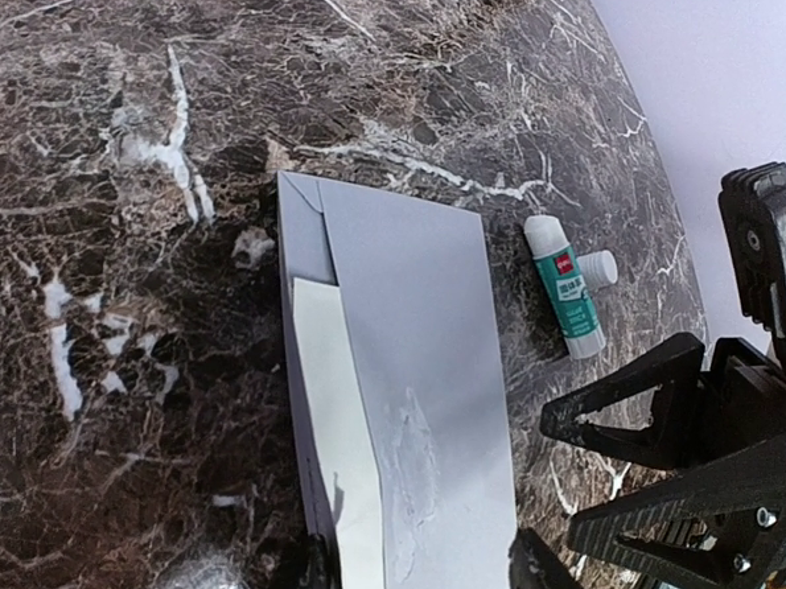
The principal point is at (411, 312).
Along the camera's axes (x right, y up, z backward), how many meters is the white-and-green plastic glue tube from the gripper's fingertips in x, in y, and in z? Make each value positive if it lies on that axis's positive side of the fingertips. [0.075, 0.087, -0.147]
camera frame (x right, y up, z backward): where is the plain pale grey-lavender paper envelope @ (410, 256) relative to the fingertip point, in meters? [-0.003, 0.077, -0.098]
